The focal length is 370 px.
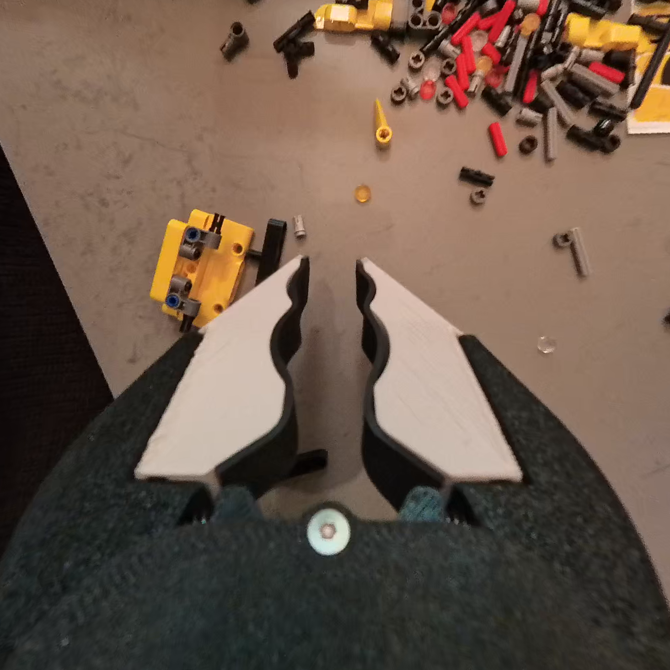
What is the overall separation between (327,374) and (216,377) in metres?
0.115

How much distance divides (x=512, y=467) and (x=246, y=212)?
6.50 inches

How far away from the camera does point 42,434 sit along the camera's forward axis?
0.206 meters

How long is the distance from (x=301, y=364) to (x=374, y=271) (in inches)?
3.44

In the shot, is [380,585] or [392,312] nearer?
[380,585]

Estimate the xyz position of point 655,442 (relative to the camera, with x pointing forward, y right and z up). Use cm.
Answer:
(18.9, 15.9, -5.2)

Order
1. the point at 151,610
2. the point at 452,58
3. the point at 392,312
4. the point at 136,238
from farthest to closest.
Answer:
the point at 136,238
the point at 452,58
the point at 392,312
the point at 151,610

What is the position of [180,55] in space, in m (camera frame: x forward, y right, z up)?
(0.173, -0.079, 0.143)

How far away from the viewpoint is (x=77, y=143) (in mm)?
184

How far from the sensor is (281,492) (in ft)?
0.681

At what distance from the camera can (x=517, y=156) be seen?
0.171 meters

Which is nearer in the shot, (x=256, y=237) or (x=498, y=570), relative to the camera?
(x=498, y=570)

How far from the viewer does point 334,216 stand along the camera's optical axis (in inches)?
7.16

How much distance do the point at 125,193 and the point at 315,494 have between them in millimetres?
188

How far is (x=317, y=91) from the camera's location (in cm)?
17.2

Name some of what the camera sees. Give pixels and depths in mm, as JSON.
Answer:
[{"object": "thin black beam", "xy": [271, 250], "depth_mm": 182}, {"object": "yellow panel assembly", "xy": [202, 267], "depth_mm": 179}, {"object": "grey table", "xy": [136, 96], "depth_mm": 178}, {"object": "small grey bush", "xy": [299, 226], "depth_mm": 179}]

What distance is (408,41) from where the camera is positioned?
165 mm

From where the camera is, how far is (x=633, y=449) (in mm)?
190
